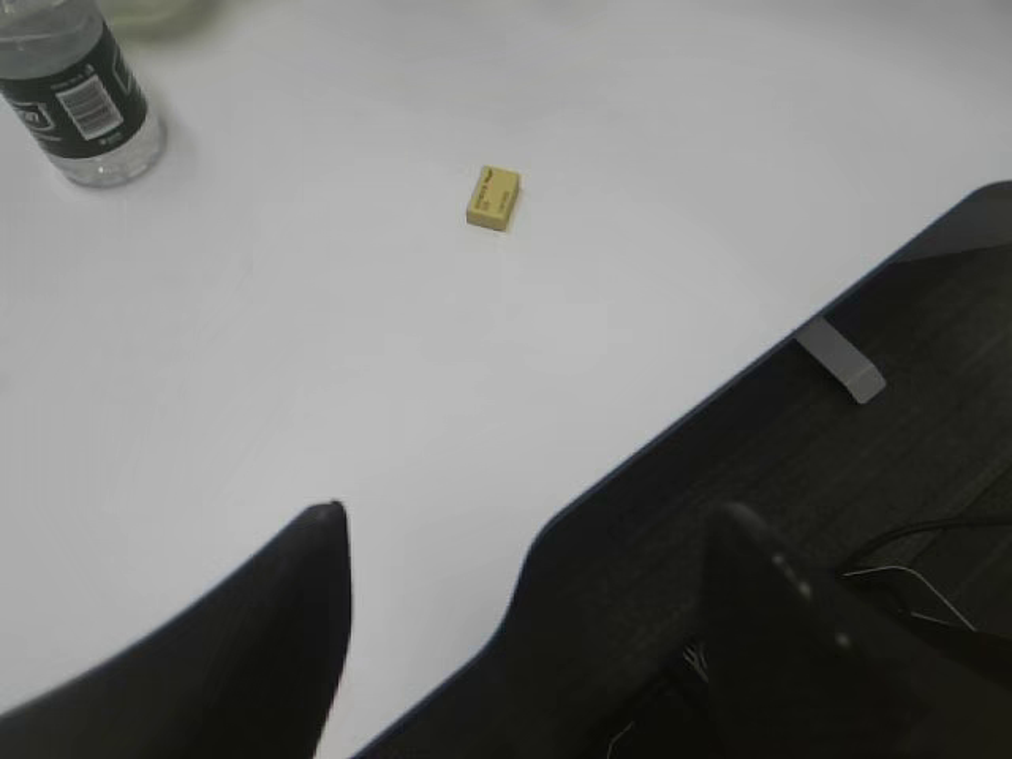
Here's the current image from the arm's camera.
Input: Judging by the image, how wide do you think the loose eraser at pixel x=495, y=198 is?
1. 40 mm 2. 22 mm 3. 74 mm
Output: 2.
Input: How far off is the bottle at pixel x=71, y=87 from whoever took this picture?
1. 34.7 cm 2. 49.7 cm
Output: 1.
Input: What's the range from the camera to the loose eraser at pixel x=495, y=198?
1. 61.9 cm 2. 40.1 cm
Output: 2.
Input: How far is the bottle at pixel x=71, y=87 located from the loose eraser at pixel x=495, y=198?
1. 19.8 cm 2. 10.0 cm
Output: 1.
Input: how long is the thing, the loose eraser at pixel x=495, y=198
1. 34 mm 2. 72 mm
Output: 1.
